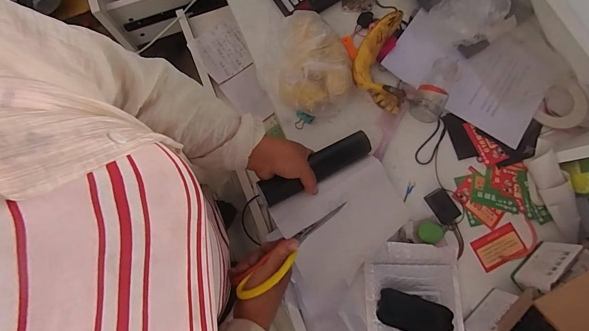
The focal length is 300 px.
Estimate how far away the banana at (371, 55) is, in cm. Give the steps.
Endpoints: (392, 11), (391, 114)
Physical size ~ 19.9 cm
Size in pixels = sqrt((392 - 391)**2 + (114 - 11)**2) = 103 px
Distance = focal length * physical size / size in pixels = 300 * 19.9 / 103 = 58.0 cm
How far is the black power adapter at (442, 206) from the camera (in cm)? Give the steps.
Endpoints: (432, 191), (454, 223)
Physical size ~ 6.9 cm
Size in pixels = sqrt((454 - 432)**2 + (223 - 191)**2) = 39 px
Distance = focal length * physical size / size in pixels = 300 * 6.9 / 39 = 53.1 cm
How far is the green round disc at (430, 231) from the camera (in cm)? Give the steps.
Endpoints: (416, 232), (445, 232)
Physical size ~ 5.0 cm
Size in pixels = 445 - 416 = 29 px
Distance = focal length * physical size / size in pixels = 300 * 5.0 / 29 = 51.7 cm
